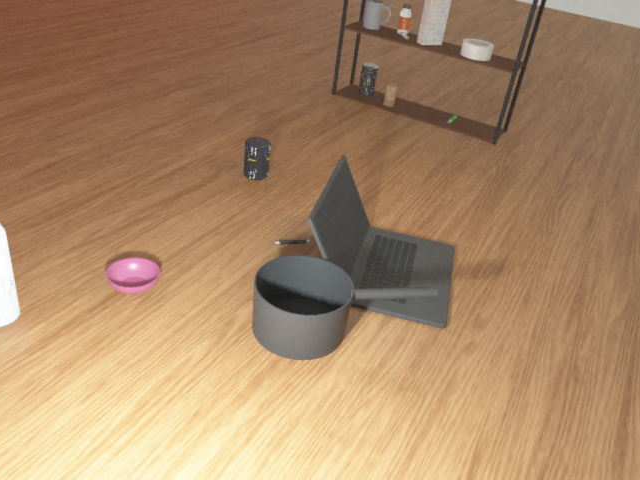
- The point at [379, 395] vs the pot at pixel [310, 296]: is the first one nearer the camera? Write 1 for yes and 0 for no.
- 1
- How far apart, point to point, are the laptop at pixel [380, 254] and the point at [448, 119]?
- 1.10 m
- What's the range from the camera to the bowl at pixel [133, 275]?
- 1.35 m
